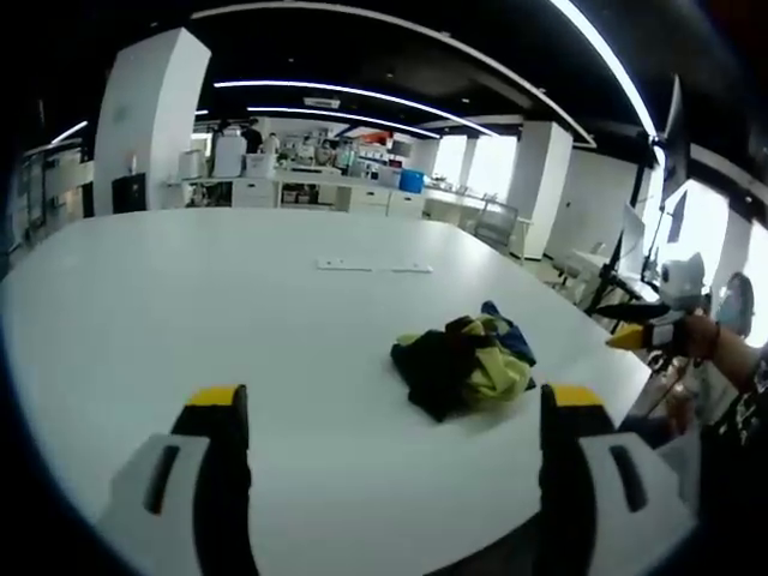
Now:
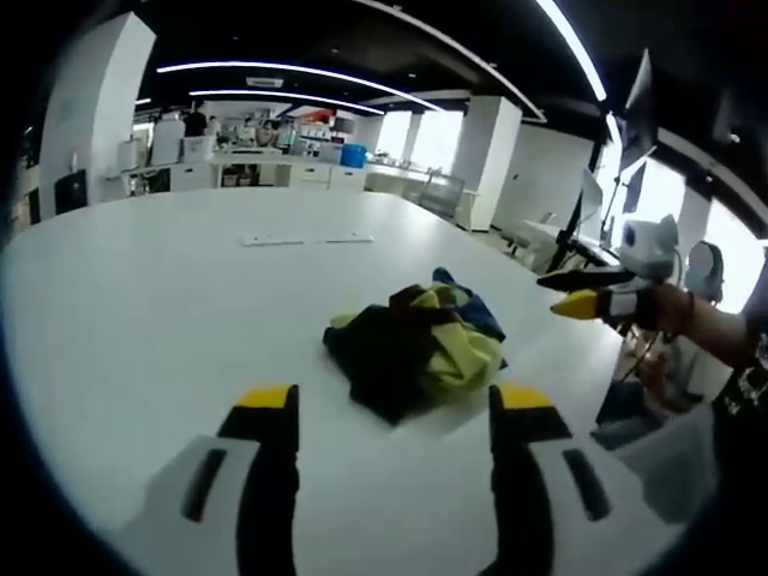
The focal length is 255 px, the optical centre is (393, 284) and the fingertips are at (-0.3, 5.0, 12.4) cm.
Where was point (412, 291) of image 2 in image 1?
[464, 320]
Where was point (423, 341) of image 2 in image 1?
[467, 360]
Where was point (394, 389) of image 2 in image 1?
[442, 394]
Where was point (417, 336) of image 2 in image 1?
[463, 356]
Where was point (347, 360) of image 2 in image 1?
[408, 370]
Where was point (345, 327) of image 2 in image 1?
[409, 344]
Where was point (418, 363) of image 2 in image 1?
[462, 376]
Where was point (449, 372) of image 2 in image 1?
[485, 385]
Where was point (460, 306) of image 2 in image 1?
[500, 334]
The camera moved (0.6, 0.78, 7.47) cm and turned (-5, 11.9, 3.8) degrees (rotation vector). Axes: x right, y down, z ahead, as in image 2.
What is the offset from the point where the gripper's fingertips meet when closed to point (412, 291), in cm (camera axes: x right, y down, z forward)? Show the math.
Same point in image 1: (464, 320)
Lens distortion: small
Without the rotation = (464, 320) rotated by (5, -11.9, -3.8) degrees = (410, 294)
Parallax in y = 294 - 291 = 3 px, too small to triangulate
Estimated depth ≈ 27.1 cm
Right of the camera = (x - centre x) * depth / focal length = (412 - 393) * 27.1 / 255 = 2.0 cm
Down from the camera = (y - centre y) * depth / focal length = (291 - 284) * 27.1 / 255 = 0.7 cm
From the fingertips = (right, down, depth) - fingertips = (2.0, 0.7, 27.1) - (-0.3, 5.0, 12.4) = (2.3, -4.3, 14.7) cm
Is that point where the fingertips would close? no
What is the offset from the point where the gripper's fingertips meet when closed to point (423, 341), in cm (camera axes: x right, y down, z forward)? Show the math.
Same point in image 1: (467, 360)
Lens distortion: too large to triangulate
Estimated depth ≈ 23.4 cm
Right of the camera ≈ 2.8 cm
Down from the camera ≈ 5.4 cm
From the fingertips = (right, down, depth) - fingertips = (2.8, 5.4, 23.4) - (-0.3, 5.0, 12.4) = (3.1, 0.4, 11.0) cm
Is that point where the fingertips would close? no
